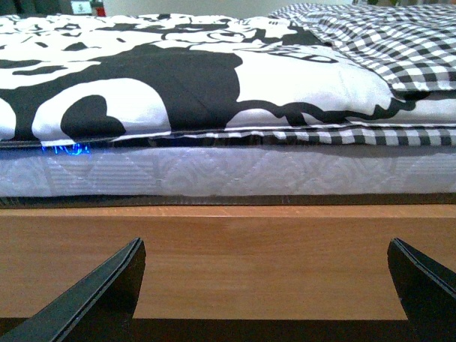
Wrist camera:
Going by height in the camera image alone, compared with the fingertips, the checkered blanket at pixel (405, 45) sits higher.
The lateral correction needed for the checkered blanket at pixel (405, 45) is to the right.
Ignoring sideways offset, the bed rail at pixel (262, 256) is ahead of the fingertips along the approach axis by 6 inches.
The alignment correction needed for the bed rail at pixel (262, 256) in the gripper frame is 1 inch right and 6 inches down.
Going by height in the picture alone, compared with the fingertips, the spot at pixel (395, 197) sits higher.
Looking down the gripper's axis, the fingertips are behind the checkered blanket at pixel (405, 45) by 11 inches.
